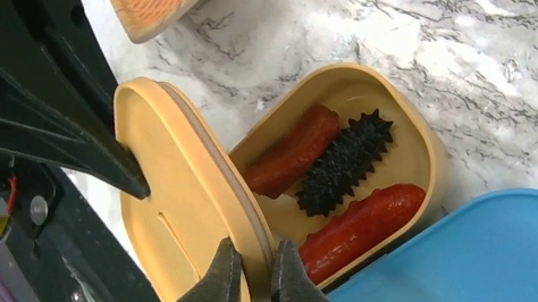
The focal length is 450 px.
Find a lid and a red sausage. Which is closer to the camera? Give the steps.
Lid: pixel (191, 154), depth ≈ 13.7 cm
Red sausage: pixel (292, 157), depth ≈ 26.8 cm
Compare the depths: 13.7 < 26.8
Closer: lid
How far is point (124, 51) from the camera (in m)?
0.396
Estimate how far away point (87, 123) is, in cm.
18.5
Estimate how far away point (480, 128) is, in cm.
24.1
